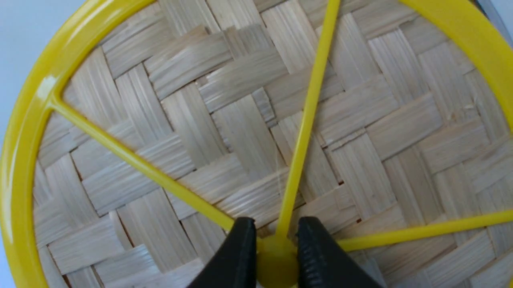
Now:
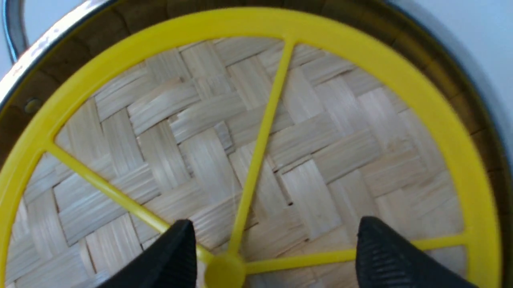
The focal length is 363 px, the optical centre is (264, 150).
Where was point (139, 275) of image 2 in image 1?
on the gripper
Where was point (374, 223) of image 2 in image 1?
on the gripper
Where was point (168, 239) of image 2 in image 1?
on the gripper
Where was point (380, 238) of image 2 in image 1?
on the gripper
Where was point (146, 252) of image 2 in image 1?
on the gripper
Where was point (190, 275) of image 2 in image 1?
on the gripper
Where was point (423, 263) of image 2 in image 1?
on the gripper
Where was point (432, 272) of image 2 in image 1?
on the gripper
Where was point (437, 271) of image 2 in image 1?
on the gripper
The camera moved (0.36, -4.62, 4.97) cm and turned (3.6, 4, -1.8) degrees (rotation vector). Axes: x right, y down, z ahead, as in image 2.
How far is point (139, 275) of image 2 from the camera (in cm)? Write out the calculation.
Match in image 1: it moves with the camera, so can't triangulate
Depth ≈ 8.1 cm
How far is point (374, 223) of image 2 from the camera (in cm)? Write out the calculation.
Match in image 1: it moves with the camera, so can't triangulate
Depth ≈ 10.8 cm
